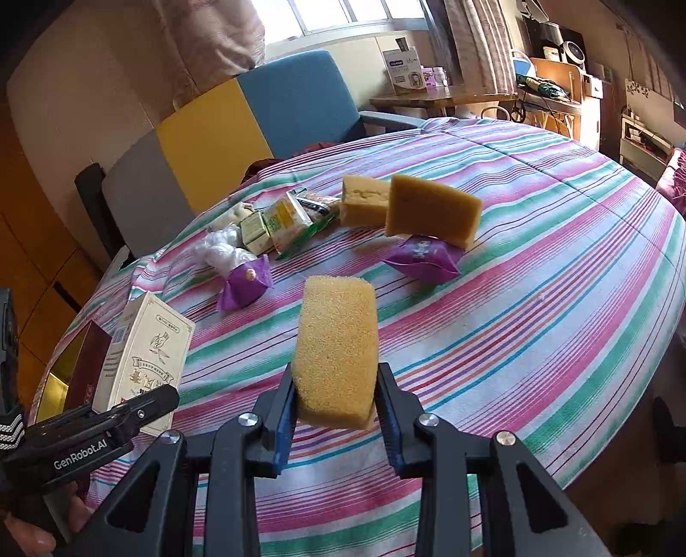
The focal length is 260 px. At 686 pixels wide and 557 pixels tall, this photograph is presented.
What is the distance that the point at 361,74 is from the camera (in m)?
0.947

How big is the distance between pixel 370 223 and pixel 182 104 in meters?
1.173

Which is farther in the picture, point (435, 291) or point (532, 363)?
point (435, 291)

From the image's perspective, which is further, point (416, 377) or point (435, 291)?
point (435, 291)

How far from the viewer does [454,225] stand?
0.589 ft

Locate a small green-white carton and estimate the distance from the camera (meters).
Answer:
(255, 229), 0.299 meters

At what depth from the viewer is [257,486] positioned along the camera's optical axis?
0.424 feet

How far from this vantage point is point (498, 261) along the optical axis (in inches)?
7.44

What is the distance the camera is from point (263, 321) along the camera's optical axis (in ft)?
0.761

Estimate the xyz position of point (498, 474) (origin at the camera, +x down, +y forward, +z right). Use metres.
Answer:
(0.047, 0.049, 0.043)

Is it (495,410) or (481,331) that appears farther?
(481,331)

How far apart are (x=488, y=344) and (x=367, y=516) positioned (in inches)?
4.98

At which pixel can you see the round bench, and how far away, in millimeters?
[558,266], 163 millimeters

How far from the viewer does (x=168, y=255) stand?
433 mm

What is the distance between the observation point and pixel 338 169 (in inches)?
16.93

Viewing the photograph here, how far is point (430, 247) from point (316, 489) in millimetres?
175

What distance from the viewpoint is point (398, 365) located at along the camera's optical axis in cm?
16.0

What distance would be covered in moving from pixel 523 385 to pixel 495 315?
0.182 ft

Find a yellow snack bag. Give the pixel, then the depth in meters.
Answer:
[287, 221], 0.291 meters

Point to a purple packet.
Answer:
(425, 257)

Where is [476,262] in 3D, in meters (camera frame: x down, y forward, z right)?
(-0.031, 0.195, 0.116)
